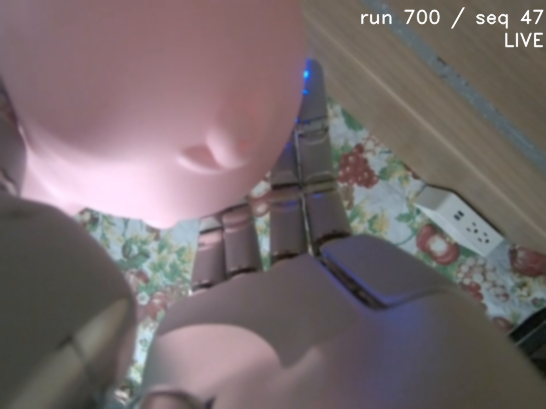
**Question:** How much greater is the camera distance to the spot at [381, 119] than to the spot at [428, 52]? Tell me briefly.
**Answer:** Around 7.7 inches, I think.

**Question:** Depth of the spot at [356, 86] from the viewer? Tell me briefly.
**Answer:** Depth: 16.7 inches.

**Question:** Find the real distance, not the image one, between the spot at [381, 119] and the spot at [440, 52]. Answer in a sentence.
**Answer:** That's roughly 8.1 inches.

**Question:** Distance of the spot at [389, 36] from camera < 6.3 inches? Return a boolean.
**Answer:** false

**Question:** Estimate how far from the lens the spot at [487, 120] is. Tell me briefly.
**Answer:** Roughly 12.0 inches.

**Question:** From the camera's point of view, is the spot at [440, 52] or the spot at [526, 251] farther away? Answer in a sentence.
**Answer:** That would be the spot at [526, 251].

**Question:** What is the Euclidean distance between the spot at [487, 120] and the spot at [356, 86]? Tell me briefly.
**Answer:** Roughly 6.9 inches in a straight line.

